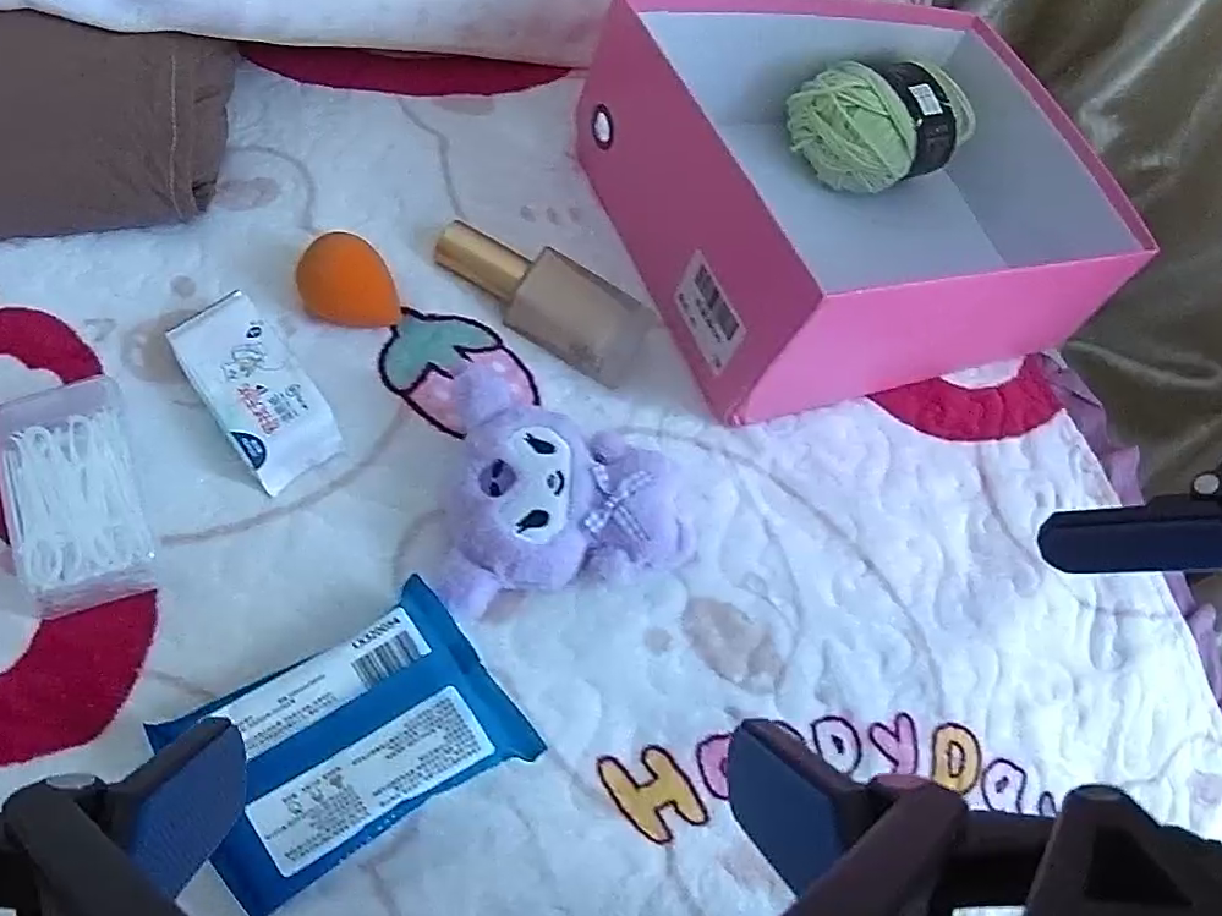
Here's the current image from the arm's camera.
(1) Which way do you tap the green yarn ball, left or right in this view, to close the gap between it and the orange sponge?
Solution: Left
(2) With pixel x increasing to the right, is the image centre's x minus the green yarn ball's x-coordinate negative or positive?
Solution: Negative
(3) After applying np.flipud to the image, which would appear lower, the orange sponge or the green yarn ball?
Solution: The green yarn ball
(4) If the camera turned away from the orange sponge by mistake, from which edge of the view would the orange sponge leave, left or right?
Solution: Left
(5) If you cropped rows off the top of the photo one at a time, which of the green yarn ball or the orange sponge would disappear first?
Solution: The green yarn ball
